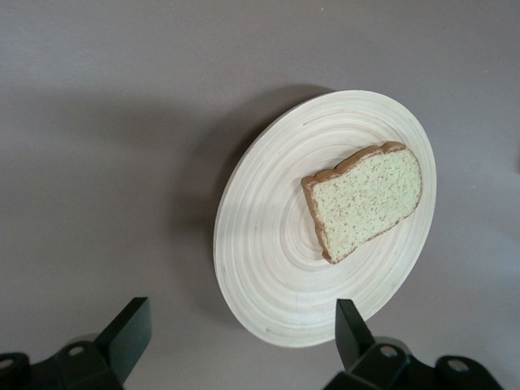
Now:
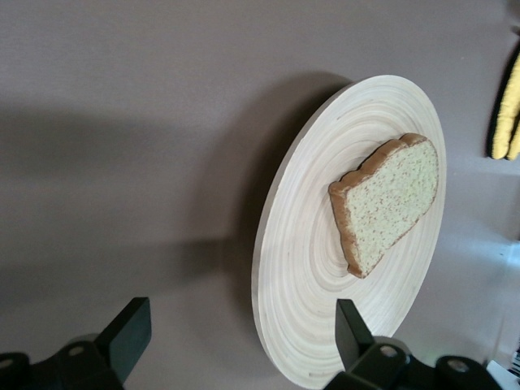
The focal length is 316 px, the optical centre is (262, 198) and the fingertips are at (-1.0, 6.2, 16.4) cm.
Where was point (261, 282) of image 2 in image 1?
[220, 241]
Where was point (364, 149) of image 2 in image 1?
[342, 151]
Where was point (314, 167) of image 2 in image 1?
[282, 162]
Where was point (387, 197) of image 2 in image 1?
[361, 195]
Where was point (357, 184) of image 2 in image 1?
[324, 180]
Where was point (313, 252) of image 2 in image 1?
[284, 232]
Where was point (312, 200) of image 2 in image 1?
[282, 189]
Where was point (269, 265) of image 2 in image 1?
[230, 230]
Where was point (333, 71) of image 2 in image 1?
[318, 83]
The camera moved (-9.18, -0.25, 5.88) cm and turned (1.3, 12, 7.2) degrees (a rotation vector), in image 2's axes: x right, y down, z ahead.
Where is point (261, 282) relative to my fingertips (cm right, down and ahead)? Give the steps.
In image 1: (220, 241)
Lens distortion: small
With the camera's turn undone = (220, 241) rotated by (-1.3, -12, -7.2) degrees = (156, 260)
Shift in x = 156 − 261 = -105 px
Pixels from centre = 156 − 262 = -106 px
Depth = (focal length × move right − pixels from centre × move ahead) ÷ shift = (316 × (-9.18) − (-106) × 5.88) ÷ (-105) = (-2900.88 − (-623.28)) ÷ (-105) = -2277.6 ÷ (-105) = 21.7 cm
Right of the camera = (x − centre x) × depth ÷ focal length = (261 − 262) × 21.7 ÷ 316 = -0.1 cm
Down from the camera = (y − centre y) × depth ÷ focal length = (282 − 198) × 21.7 ÷ 316 = 5.8 cm
From the fingertips = (right, down, depth) − fingertips = (-0.1, 5.8, 21.7) − (-1.0, 6.2, 16.4) = (0.9, -0.4, 5.3) cm
Between the fingers? no
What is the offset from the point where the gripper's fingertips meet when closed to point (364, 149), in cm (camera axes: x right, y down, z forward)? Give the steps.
In image 1: (342, 151)
Lens distortion: small
With the camera's turn undone = (342, 151) rotated by (-1.3, -12, -7.2) degrees = (268, 154)
Shift in x = 268 − 364 = -96 px
Pixels from centre = 268 − 262 = 6 px
Depth = (focal length × move right − pixels from centre × move ahead) ÷ shift = (316 × (-9.18) − 6 × 5.88) ÷ (-96) = (-2900.88 − 35.28) ÷ (-96) = -2936.16 ÷ (-96) = 30.6 cm
Right of the camera = (x − centre x) × depth ÷ focal length = (364 − 262) × 30.6 ÷ 316 = 9.9 cm
Down from the camera = (y − centre y) × depth ÷ focal length = (149 − 198) × 30.6 ÷ 316 = -4.7 cm
From the fingertips = (right, down, depth) − fingertips = (9.9, -4.7, 30.6) − (-1.0, 6.2, 16.4) = (10.9, -10.9, 14.2) cm
Between the fingers? no
